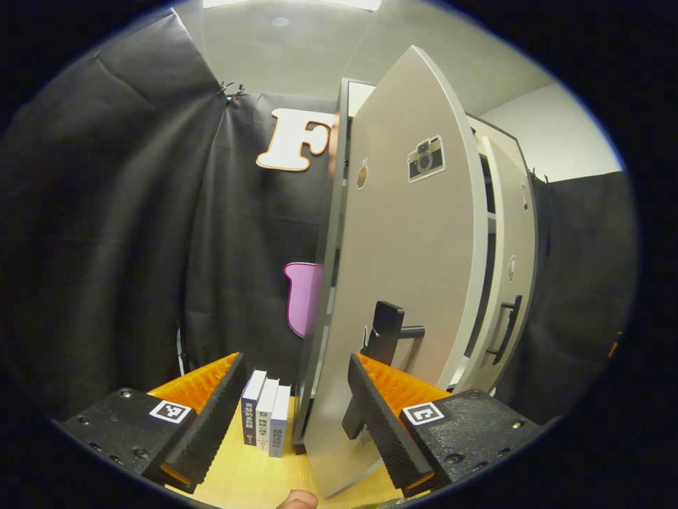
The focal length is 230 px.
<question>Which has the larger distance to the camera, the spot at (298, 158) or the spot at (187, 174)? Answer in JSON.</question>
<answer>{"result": "spot at (298, 158)"}</answer>
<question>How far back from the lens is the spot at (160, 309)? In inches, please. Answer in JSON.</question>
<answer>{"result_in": 17.6}</answer>
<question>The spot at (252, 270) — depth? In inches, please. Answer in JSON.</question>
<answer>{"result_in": 26.2}</answer>
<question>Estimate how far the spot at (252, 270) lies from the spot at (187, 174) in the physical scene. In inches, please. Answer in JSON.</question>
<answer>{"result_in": 15.8}</answer>
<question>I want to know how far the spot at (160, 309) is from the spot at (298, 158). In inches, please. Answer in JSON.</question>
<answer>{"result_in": 26.4}</answer>
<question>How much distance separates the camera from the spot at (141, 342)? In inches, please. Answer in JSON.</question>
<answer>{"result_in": 14.1}</answer>
